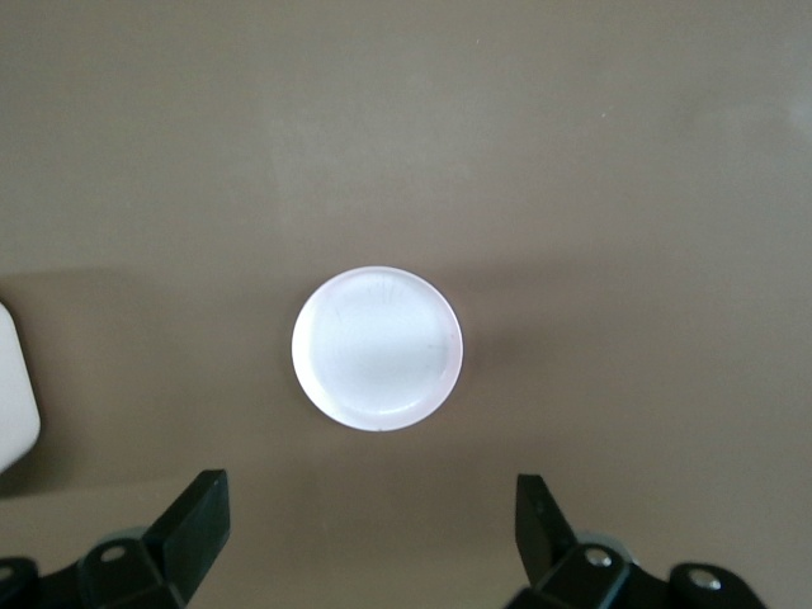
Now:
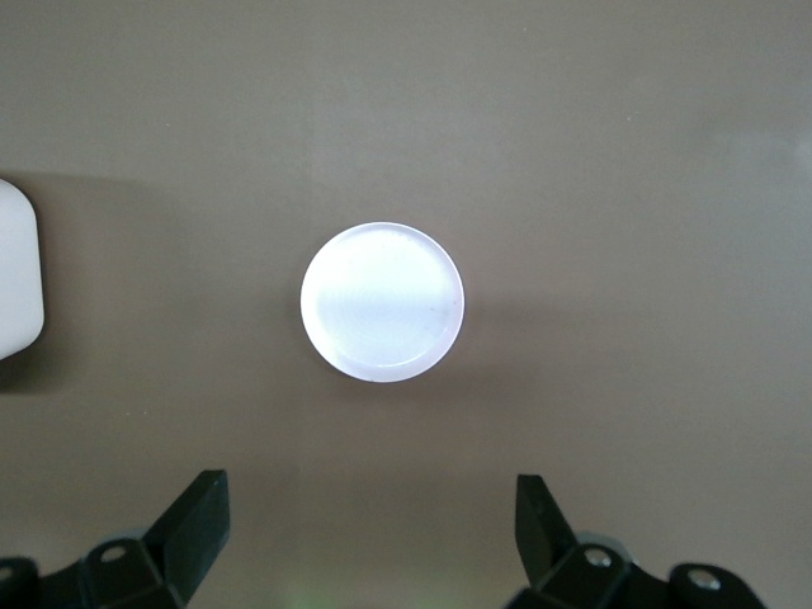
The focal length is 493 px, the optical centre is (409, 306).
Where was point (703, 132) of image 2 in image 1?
[686, 115]
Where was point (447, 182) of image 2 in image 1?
[423, 213]
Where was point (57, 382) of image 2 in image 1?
[65, 478]
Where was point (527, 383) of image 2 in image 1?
[541, 405]
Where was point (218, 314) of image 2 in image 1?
[213, 385]
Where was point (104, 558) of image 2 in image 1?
on the gripper
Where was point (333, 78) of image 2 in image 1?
[286, 127]
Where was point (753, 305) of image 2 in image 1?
[768, 286]
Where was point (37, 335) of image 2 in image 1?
[37, 434]
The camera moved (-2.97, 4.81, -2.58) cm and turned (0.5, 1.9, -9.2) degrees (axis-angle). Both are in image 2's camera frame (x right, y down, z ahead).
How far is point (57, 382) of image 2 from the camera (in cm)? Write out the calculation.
In image 1: (65, 478)
Lens distortion: small
Corrected for the turn = (65, 478) rotated by (-0.5, -1.9, 9.2) degrees = (15, 427)
Shift in y = 427 - 382 = 45 px
Pixels from centre = 427 - 306 = 121 px
Depth = (focal length · move down - pixels from centre · move ahead) / shift = (493 · 4.81 - 121 · (-2.58)) / 45 = (2371.33 - (-312.18)) / 45 = 2683.51 / 45 = 59.6 cm
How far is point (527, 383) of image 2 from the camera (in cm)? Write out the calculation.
In image 1: (541, 405)
Lens distortion: small
Corrected for the turn = (541, 405) rotated by (-0.5, -1.9, 9.2) degrees = (506, 427)
Shift in y = 427 - 383 = 44 px
Pixels from centre = 427 - 306 = 121 px
Depth = (focal length · move down - pixels from centre · move ahead) / shift = (493 · 4.81 - 121 · (-2.58)) / 44 = (2371.33 - (-312.18)) / 44 = 2683.51 / 44 = 61.0 cm
